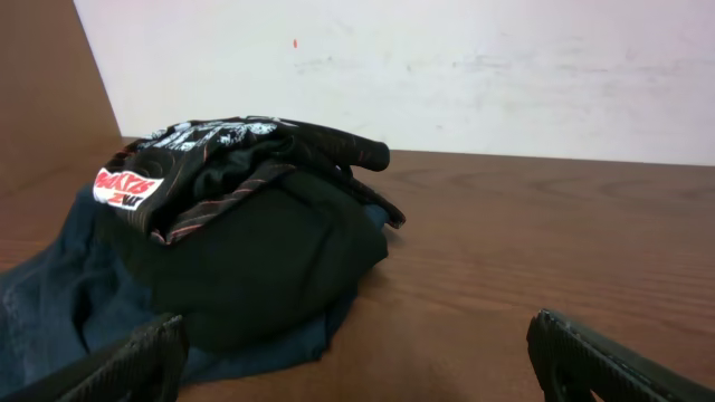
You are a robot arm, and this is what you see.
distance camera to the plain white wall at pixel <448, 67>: 54.7 cm
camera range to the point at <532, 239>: 40.6 cm
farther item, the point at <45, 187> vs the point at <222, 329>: the point at <45, 187>
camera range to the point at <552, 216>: 44.8 cm
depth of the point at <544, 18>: 49.9 cm
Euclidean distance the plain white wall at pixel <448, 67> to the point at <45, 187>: 61.8 cm
